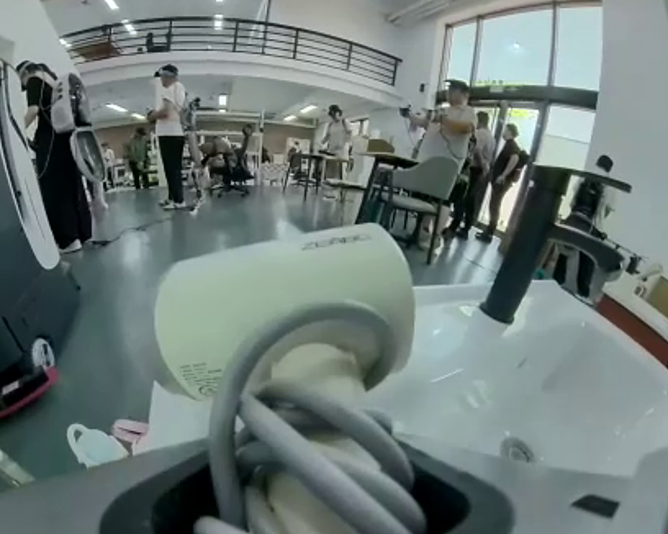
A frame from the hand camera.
the spot at pixel (141, 403) camera distance = 1.6 feet.
estimated 3D distance, the spot at pixel (141, 403) to the spot at pixel (413, 225) = 9.4 feet.
Euclidean the spot at pixel (418, 236)–the spot at pixel (442, 164) = 2.8 feet.
farthest of the spot at pixel (442, 164) and the spot at pixel (418, 236) = The spot at pixel (418, 236).
range to the spot at pixel (429, 161) = 5.0 feet.
range the spot at pixel (234, 113) to the spot at pixel (125, 217) = 14.1 feet.
